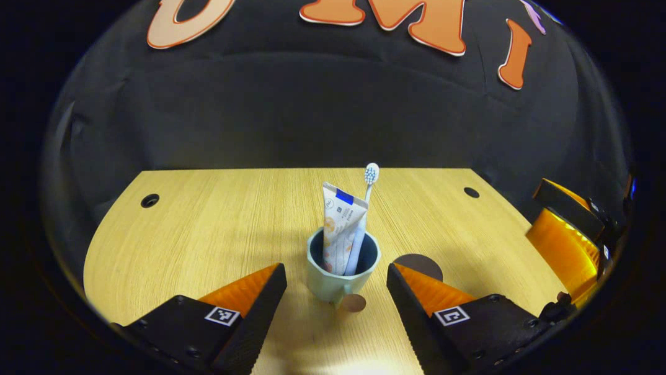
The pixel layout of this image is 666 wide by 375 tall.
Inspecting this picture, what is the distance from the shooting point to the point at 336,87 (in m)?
0.362

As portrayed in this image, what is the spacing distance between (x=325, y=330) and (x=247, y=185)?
37.7 centimetres

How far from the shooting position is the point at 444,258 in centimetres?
29.7

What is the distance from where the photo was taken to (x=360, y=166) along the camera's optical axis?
1.725 feet

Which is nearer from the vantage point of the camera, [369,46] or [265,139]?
[369,46]

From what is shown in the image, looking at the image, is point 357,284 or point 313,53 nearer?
point 357,284

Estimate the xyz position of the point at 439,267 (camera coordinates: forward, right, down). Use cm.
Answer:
(27.9, 18.3, 15.8)

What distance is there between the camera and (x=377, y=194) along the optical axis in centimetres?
44.2

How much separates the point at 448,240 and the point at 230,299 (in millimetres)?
383

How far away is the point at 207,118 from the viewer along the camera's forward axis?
0.360 meters

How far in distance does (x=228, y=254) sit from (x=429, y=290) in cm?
29.3

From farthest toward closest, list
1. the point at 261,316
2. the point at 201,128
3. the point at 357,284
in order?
the point at 201,128 → the point at 357,284 → the point at 261,316

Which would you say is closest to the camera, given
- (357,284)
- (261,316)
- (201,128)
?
(261,316)

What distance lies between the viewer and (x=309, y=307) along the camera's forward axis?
220 mm

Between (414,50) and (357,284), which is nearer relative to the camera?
(357,284)

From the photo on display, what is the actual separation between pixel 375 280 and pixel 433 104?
1.517ft

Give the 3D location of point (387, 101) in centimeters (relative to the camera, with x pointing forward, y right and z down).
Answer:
(39.7, 12.4, -21.9)

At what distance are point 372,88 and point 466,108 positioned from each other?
0.278m

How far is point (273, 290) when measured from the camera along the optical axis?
4.80 inches

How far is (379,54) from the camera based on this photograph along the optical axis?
312 mm

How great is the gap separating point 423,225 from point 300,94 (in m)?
0.395

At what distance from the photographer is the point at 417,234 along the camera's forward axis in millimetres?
346

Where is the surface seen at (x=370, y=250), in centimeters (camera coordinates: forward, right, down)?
(21.3, 4.3, 8.2)
